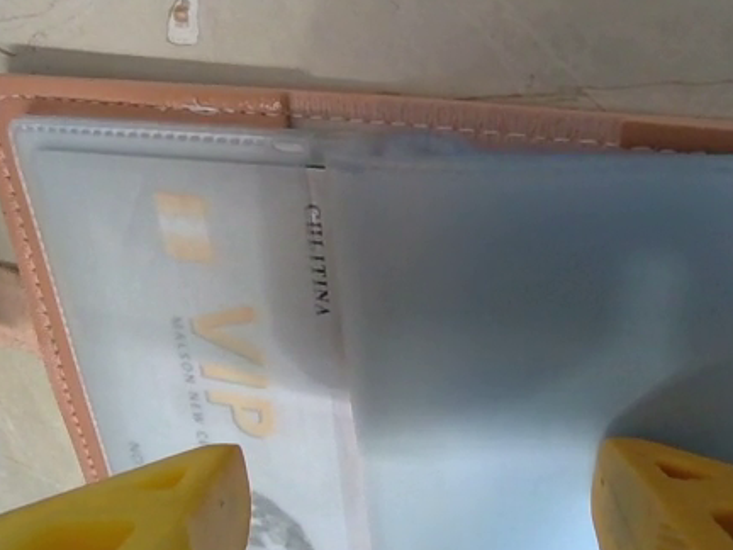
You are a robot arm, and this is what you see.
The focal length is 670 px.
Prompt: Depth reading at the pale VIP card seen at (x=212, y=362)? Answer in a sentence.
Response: From the viewpoint of this photo, the pale VIP card seen at (x=212, y=362) is 4.5 in away.

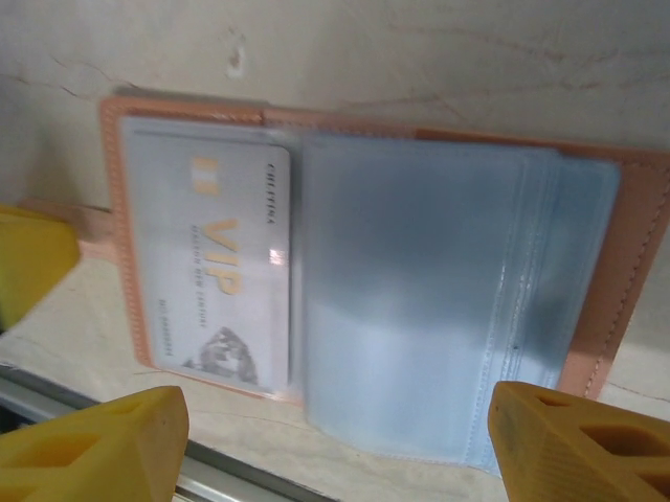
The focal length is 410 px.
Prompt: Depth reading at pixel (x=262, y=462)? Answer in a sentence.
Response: From the viewpoint of this photo, pixel (x=262, y=462) is 7.0 in away.

